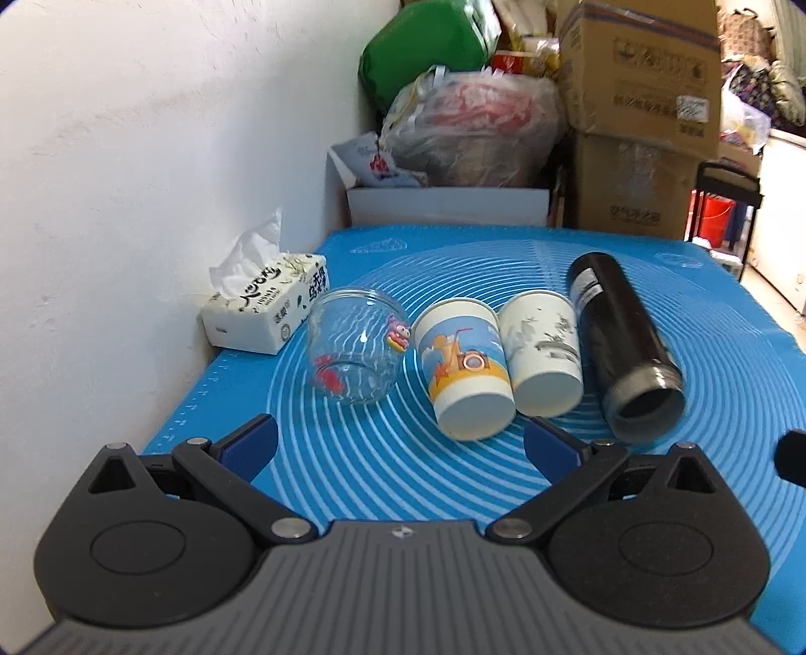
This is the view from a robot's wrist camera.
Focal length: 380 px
Input: Judging by true size rather than image size, which is smaller: the tissue pack or the plastic bag at x=482, y=128?
Output: The tissue pack
Input: Where is the tissue pack relative to the green bag at x=457, y=35 in the image, left or right?
Output: Left
Input: In the picture, does the path from the green bag at x=457, y=35 to the tissue pack go down or up?
Output: Down
Input: Is the paper cup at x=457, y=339 too wide for the fingers, given they open to 10 cm? Write 1 for yes and 0 for no.
Output: 0
Input: On the image's horizontal axis, does the plastic bag at x=482, y=128 fall left or right of the tissue pack?
Output: Right
Input: Which way, up or down in the image, would the tissue pack have to slide to end up at the plastic bag at x=482, y=128?
Output: Up
Input: Hey, how would you shift the paper cup at x=457, y=339 so it ends up where the tissue pack at x=256, y=321 is? Use the camera's left/right, up/down and forward/back.
Output: Left 17.0 cm; up 1.3 cm; forward 7.9 cm
Input: So to get the plastic bag at x=482, y=128 to the tissue pack, are we moving it closer to the camera or farther from the camera?
Output: Closer
